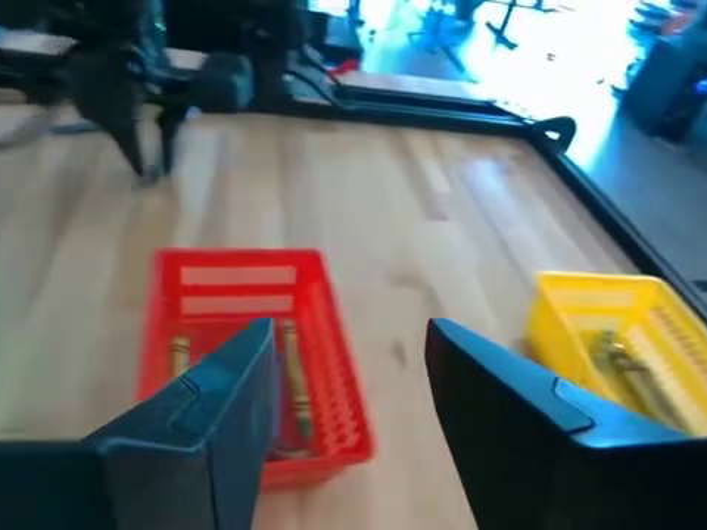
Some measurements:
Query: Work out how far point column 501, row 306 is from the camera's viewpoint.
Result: Roughly 16.3 in
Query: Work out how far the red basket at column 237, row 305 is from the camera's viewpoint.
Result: Roughly 13.2 in
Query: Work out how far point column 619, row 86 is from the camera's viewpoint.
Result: Roughly 143.1 in
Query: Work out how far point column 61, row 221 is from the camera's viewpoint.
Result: Roughly 15.0 in
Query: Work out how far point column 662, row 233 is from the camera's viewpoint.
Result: Roughly 88.4 in
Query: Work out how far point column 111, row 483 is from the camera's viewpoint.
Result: Roughly 1.3 in
